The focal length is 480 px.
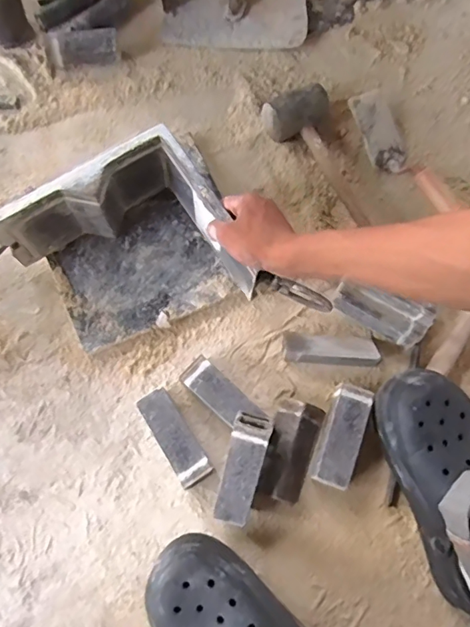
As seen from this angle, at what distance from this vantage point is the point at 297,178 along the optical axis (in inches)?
27.09

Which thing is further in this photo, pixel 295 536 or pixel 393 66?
pixel 393 66

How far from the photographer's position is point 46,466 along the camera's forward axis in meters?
0.579

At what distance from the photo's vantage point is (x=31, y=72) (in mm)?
731

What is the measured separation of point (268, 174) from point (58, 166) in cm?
30.3

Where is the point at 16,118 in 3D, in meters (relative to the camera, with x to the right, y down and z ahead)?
(-0.322, -0.288, 0.715)

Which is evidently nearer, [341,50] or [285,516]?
[285,516]

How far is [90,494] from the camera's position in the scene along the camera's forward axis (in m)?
0.570

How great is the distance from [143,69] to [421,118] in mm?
432

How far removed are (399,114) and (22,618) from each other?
0.828m

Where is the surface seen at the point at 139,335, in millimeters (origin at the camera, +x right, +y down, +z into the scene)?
(-124, 29, 626)

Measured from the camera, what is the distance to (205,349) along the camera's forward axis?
629 millimetres

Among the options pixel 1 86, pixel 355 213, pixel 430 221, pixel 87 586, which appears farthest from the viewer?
pixel 1 86

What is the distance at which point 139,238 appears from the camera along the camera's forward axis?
2.143 feet

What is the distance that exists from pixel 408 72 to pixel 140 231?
49.3 centimetres

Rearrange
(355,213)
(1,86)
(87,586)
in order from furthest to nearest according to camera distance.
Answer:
(1,86), (355,213), (87,586)

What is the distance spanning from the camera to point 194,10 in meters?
0.754

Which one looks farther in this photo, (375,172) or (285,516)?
(375,172)

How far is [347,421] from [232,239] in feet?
0.813

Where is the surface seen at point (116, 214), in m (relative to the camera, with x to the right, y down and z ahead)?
(-0.152, -0.126, 0.618)

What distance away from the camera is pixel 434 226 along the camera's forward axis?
1.245 feet

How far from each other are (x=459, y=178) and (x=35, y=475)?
28.53 inches

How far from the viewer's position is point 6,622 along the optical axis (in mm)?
537
